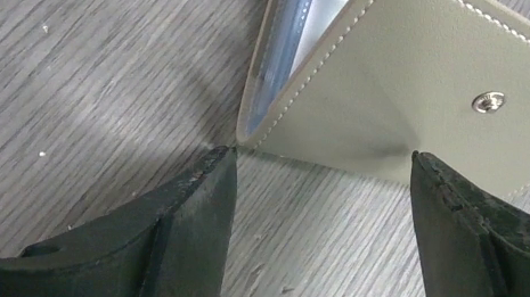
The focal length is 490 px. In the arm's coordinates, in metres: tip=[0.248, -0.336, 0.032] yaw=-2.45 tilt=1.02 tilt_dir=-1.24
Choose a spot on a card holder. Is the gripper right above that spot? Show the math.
Card holder: at (429, 74)
Spot straight below the gripper: (314, 158)
Gap right in the picture ≈ 0.013 m
Gap up in the picture ≈ 0.023 m
Picture right, in the arm's axes = (cos(yaw), sin(yaw)) = (cos(-2.45), sin(-2.45)) = (-0.770, -0.638)
Picture up, in the arm's axes = (-sin(yaw), cos(yaw)) = (0.638, -0.770)
Move = gap right × picture right + gap up × picture up = 0.013 × (-0.770, -0.638) + 0.023 × (0.638, -0.770) = (0.005, -0.026) m
New position = tip + move = (0.248, -0.336) + (0.005, -0.026) = (0.253, -0.362) m
Distance to move = √(0.005² + (-0.026)²) = 0.026 m
Lined up (within 0.02 m)? 0.026 ≥ 0.02, so no
